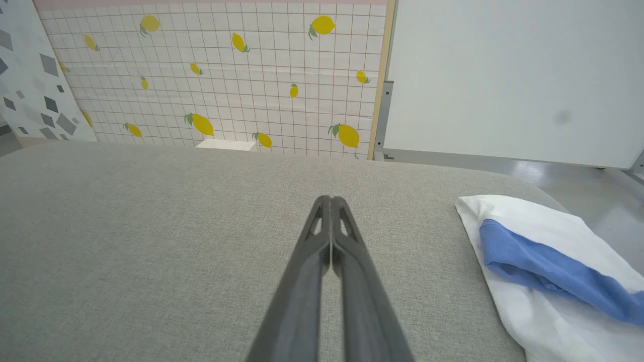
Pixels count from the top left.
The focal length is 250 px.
depth from camera for the spot at (130, 211)
A rough figure will do. Reply in plain English.
The camera is separated from the spot at (130, 211) by 31cm.
depth from camera for the spot at (513, 79)
A rough figure will do. Reply in plain English.
The camera is separated from the spot at (513, 79) by 90cm.
depth from camera for the spot at (454, 196)
A rough figure will do. Reply in plain English.
The camera is separated from the spot at (454, 196) by 37cm.
depth from camera for the spot at (490, 210)
A rough figure will do. Reply in plain English.
The camera is separated from the spot at (490, 210) by 29cm.
depth from camera for the spot at (275, 208)
A rough figure will do. Reply in plain English.
The camera is separated from the spot at (275, 208) by 32cm.
